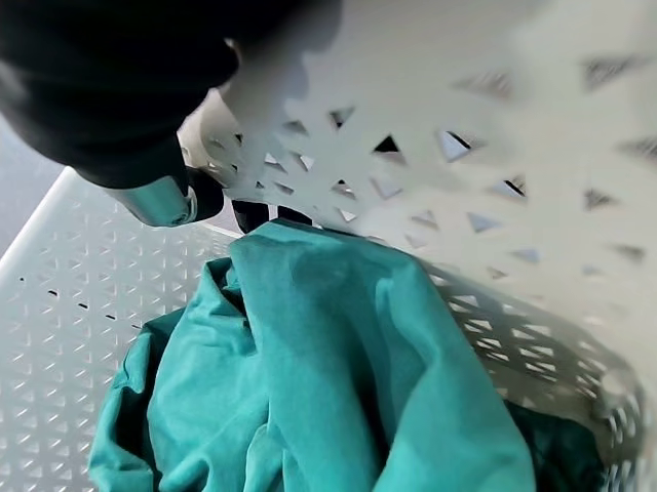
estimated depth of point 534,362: 4.8in
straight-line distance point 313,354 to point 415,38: 2.9in
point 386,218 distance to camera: 3.3in
